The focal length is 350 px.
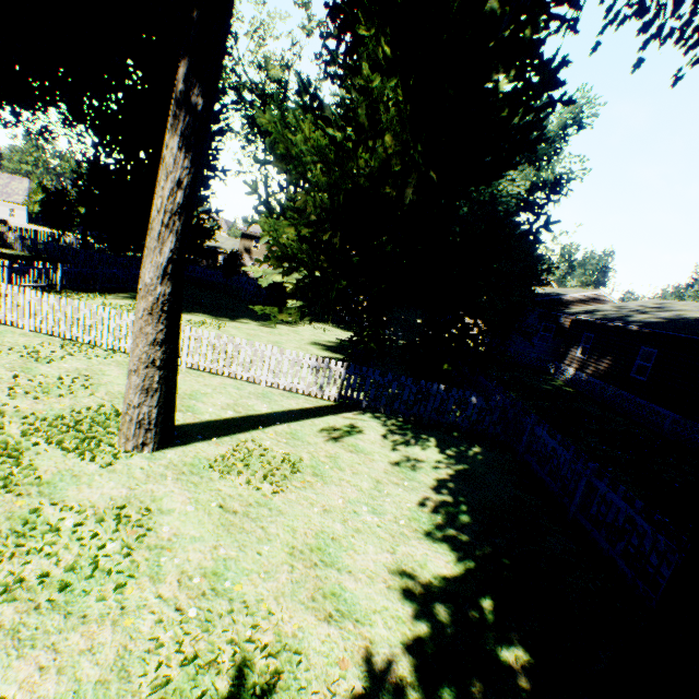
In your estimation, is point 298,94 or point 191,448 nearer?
point 191,448

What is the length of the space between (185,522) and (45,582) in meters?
1.49

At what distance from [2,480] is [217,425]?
3439mm

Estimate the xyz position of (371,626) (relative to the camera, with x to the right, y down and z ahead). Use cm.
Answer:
(26, 316, 399)

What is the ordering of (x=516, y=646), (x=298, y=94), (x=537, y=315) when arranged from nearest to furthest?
(x=516, y=646) → (x=298, y=94) → (x=537, y=315)

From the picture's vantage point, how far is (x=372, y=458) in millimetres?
7809

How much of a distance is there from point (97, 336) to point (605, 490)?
14.3m

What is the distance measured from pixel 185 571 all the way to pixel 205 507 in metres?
1.14

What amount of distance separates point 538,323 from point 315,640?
91.2 feet

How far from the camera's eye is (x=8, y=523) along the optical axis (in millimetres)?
4246

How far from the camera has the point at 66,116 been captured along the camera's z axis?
32906 millimetres

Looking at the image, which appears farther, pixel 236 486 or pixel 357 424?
pixel 357 424

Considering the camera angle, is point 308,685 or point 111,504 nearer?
point 308,685

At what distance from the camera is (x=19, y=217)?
186 feet

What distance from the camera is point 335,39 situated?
1256cm

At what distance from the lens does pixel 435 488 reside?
7141 mm

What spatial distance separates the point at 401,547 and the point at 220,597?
2646mm

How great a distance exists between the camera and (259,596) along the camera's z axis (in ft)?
13.2

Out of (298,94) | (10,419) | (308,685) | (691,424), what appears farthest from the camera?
(691,424)

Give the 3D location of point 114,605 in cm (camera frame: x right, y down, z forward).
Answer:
(-242, 263, 359)

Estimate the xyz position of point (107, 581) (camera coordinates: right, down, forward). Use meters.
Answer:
(-2.64, 2.54, 3.82)

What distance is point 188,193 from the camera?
5.51 meters

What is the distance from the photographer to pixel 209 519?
16.4 feet
